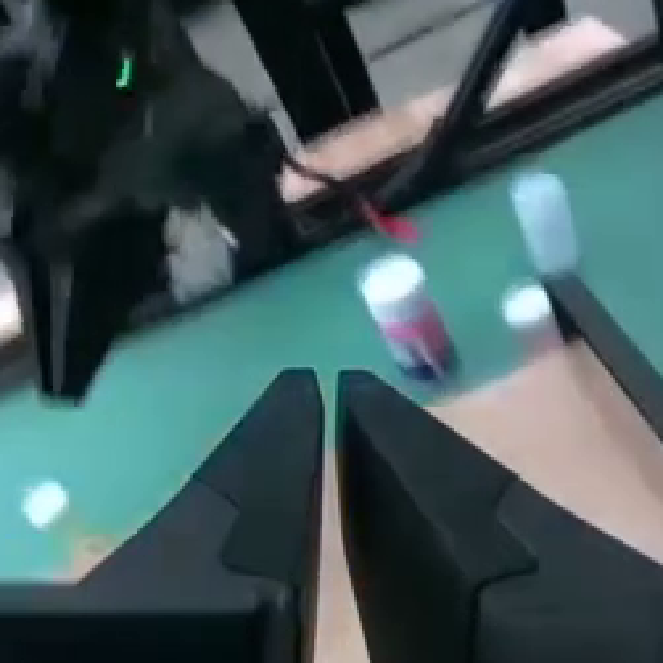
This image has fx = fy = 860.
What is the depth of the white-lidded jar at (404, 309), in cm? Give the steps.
Physical span ≈ 8.0 cm
Edge pixels: (380, 260), (438, 376)
Apparent span = √((438 − 380)² + (376 − 260)²) = 130 px
Distance = focal length × physical span ÷ apparent span = 860 × 8.0 ÷ 130 = 52.9 cm
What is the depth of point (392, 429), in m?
0.086
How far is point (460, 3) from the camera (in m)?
2.858
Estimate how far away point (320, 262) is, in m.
0.666
